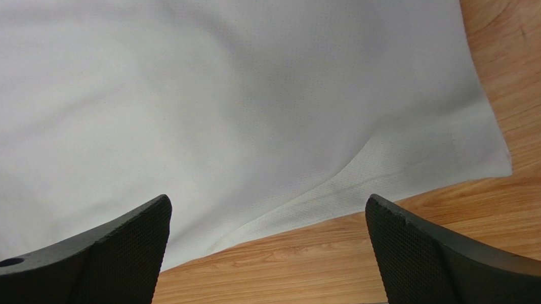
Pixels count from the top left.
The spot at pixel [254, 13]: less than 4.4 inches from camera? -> nope
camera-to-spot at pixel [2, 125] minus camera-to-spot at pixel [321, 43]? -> 4.0 inches
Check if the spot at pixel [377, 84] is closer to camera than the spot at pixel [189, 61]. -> yep
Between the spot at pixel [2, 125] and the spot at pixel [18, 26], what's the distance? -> 3.7 inches
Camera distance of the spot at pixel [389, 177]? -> 6.5 inches
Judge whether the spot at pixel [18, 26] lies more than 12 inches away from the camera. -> nope
